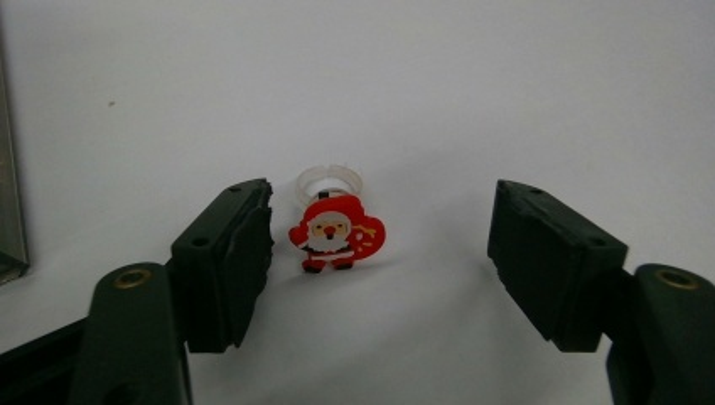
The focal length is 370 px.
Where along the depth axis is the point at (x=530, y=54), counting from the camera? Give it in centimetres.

I'd say 15.4 centimetres.

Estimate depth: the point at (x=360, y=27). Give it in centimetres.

About 15.5 centimetres from the camera.

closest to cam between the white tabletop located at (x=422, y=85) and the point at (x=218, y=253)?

Looks like the point at (x=218, y=253).

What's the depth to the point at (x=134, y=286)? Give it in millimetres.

The camera is 61 millimetres from the point at (x=134, y=286).

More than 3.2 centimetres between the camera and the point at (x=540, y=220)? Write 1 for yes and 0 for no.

1

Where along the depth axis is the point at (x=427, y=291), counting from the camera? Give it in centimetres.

Roughly 10.2 centimetres.

